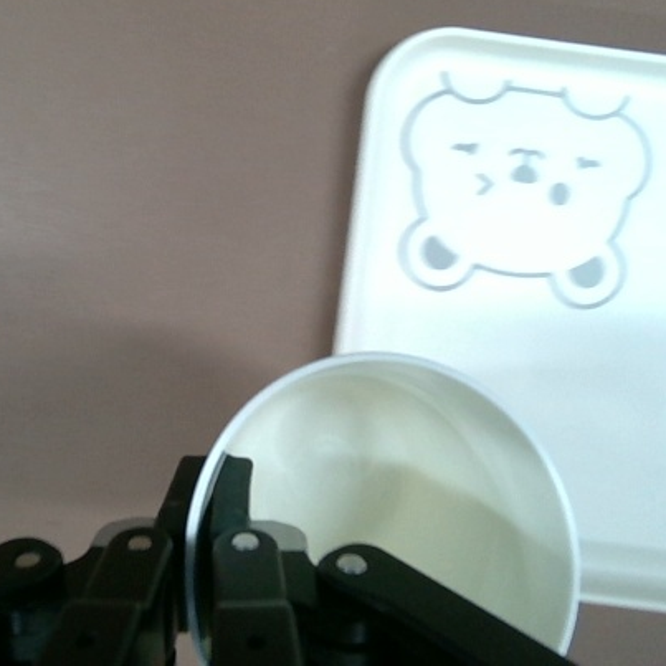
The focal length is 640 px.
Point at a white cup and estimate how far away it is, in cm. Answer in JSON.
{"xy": [380, 450], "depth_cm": 19.5}
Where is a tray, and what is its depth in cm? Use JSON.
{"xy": [564, 232], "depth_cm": 26.3}
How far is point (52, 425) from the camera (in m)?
0.27
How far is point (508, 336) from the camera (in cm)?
26.3
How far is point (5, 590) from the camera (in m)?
0.10
